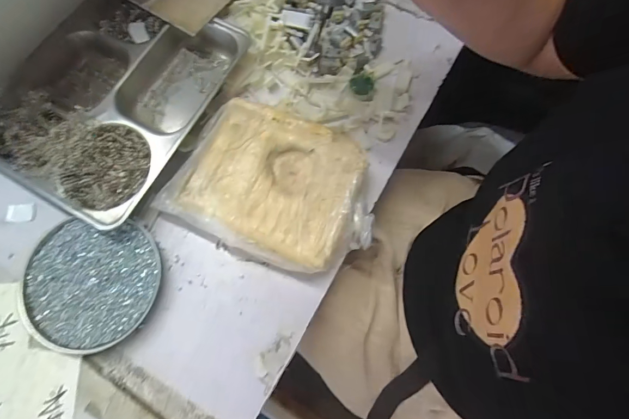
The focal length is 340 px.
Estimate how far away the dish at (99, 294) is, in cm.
35.5
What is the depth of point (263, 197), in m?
0.360
